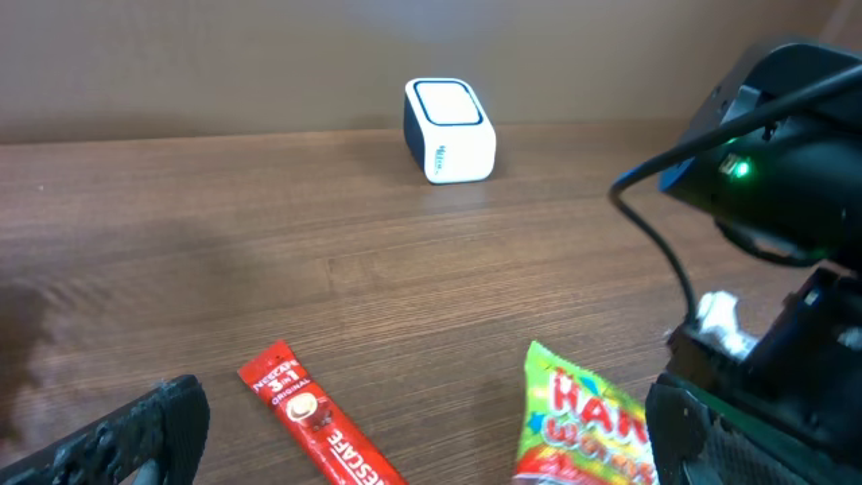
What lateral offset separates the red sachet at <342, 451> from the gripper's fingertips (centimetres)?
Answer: 4.8 centimetres to the left.
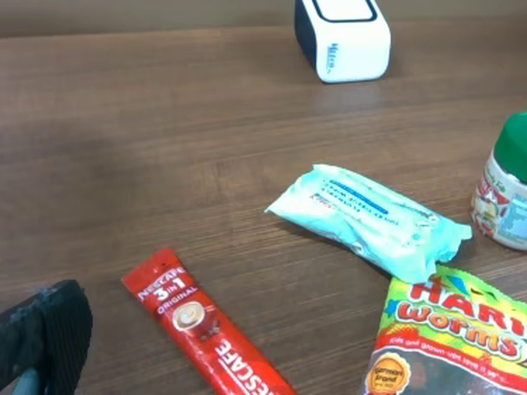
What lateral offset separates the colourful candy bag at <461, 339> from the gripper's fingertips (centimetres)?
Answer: 7.4 centimetres to the right.
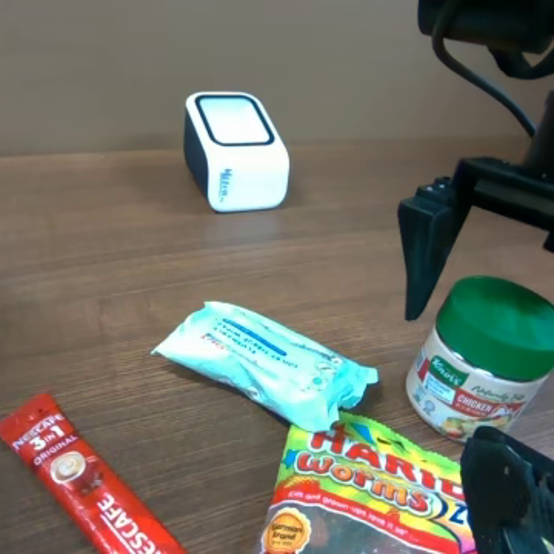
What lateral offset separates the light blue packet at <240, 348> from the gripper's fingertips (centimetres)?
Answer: 1.6 centimetres to the right.
